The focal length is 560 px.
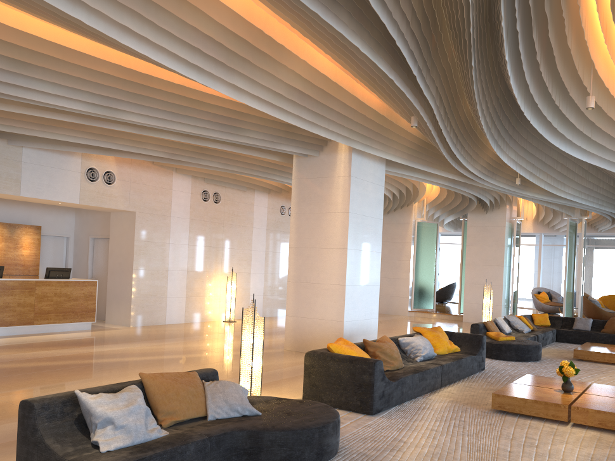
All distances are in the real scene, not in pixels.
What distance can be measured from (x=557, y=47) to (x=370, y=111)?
3224mm

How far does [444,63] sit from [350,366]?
3502mm

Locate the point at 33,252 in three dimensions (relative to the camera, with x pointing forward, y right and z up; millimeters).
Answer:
(13247, -6323, -516)

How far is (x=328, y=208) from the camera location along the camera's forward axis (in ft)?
32.4

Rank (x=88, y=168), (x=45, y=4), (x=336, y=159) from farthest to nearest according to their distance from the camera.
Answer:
(x=88, y=168)
(x=336, y=159)
(x=45, y=4)

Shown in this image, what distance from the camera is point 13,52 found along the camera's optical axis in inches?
264

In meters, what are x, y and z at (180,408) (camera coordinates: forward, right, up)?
(4.15, -0.95, -1.32)

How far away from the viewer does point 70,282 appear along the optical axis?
11537 millimetres

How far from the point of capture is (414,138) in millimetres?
10036

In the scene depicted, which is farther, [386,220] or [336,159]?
[386,220]

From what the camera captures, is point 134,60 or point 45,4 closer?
point 45,4

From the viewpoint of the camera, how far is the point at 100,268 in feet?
45.8

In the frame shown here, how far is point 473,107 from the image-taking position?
284 inches

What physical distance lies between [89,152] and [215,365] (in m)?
5.20

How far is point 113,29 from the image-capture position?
17.3ft

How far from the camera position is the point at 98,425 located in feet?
11.7

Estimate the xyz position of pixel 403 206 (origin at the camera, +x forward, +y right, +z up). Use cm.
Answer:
(1916, 328, 81)

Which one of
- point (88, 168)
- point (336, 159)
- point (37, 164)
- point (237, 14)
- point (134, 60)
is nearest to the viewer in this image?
point (237, 14)

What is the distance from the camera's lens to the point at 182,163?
38.6 feet

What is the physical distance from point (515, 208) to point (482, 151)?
867cm

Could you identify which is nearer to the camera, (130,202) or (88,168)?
(88,168)

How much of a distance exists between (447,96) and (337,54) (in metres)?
1.67

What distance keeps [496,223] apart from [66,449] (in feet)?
53.0
